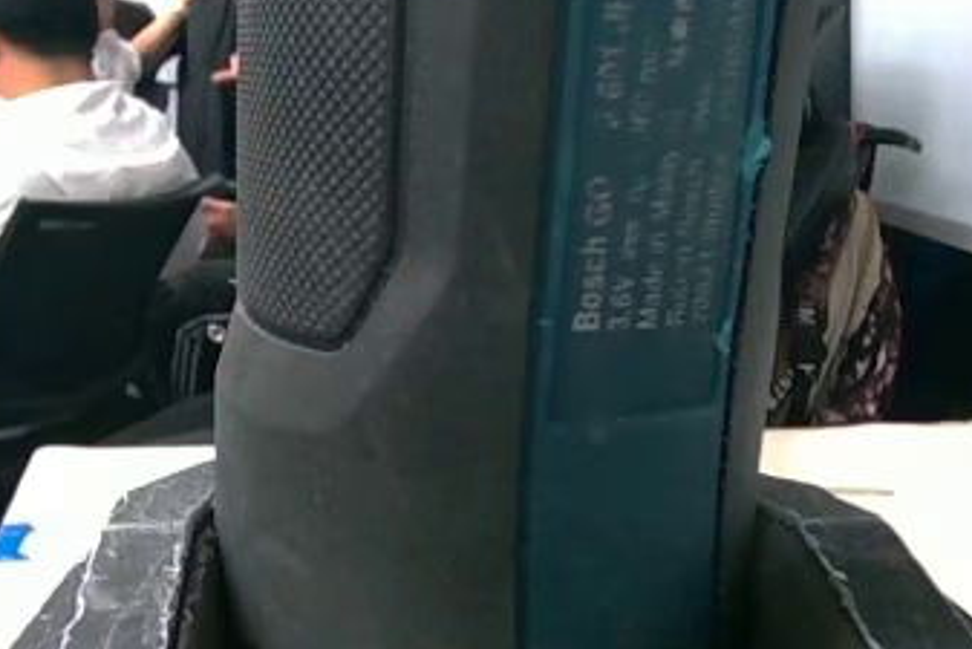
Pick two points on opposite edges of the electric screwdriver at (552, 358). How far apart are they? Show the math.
Actual span ≈ 3.3 cm
Endpoints: (228, 345), (767, 367)
Apparent span = √((767 - 228)² + (367 - 345)²) = 539 px
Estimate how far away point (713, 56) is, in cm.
6.0
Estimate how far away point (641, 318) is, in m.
0.06
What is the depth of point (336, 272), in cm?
6.5
